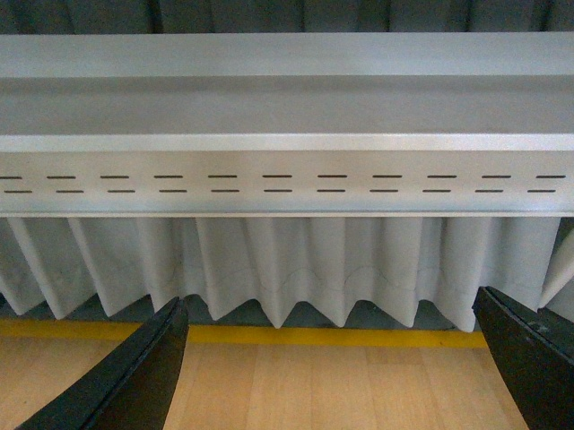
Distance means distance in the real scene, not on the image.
Straight-line distance, the spot at (278,365) to the spot at (520,353): 27.5 in.
The distance between the lens and the spot at (392,235) is 27.8 in.
Between the spot at (352,417) and the spot at (214,21), the one that lies farther from the camera is the spot at (352,417).
As the crow flies, the spot at (377,416) to the spot at (214,21) is 28.4 in.
From the camera, the spot at (377,416) is more distant than the spot at (170,398) by 22.3 in.
